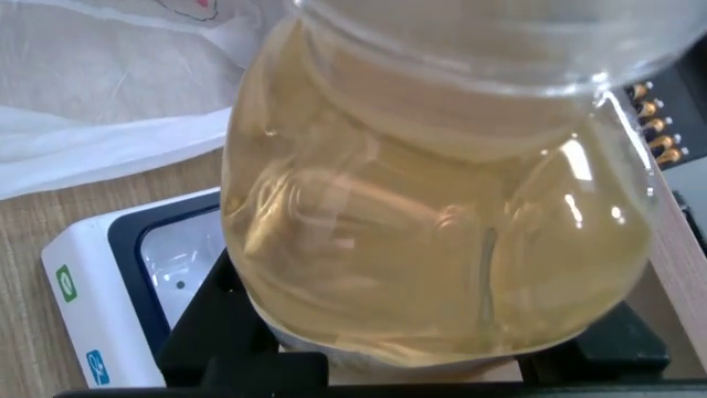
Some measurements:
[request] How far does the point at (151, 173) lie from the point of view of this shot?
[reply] 25.4cm
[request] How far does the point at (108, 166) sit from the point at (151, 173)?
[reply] 2.9cm
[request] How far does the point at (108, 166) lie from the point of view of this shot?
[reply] 22.8cm
